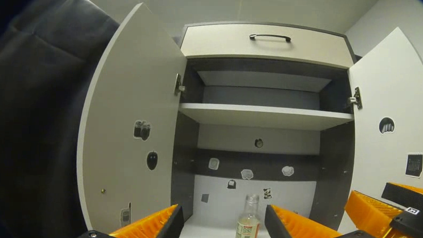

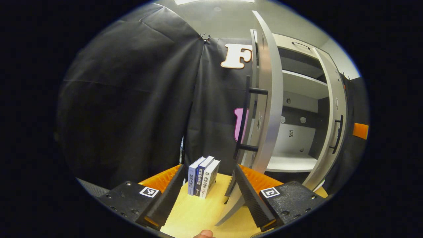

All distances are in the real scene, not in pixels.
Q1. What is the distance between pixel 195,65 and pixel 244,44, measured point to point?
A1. Approx. 47.1 cm

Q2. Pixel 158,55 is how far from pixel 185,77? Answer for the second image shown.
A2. Approx. 26.6 cm

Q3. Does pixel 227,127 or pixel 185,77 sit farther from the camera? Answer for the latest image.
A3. Pixel 227,127

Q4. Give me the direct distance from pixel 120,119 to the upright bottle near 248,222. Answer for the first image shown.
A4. Approx. 42.2 cm

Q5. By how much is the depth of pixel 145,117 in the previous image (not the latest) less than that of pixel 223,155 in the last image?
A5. 46.3 cm

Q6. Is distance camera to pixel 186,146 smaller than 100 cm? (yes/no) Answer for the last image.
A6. Yes

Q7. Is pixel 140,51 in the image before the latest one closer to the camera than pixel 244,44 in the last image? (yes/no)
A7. Yes

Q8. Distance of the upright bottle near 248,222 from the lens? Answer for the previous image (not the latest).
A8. Approx. 37.4 cm

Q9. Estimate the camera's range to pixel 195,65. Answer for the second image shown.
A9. Approx. 69.7 cm

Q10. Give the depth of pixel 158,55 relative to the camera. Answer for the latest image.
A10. Approx. 39.0 cm

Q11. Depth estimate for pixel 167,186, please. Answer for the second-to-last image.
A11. Approx. 36.1 cm

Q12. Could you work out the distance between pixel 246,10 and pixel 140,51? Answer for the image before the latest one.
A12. Approx. 137.6 cm

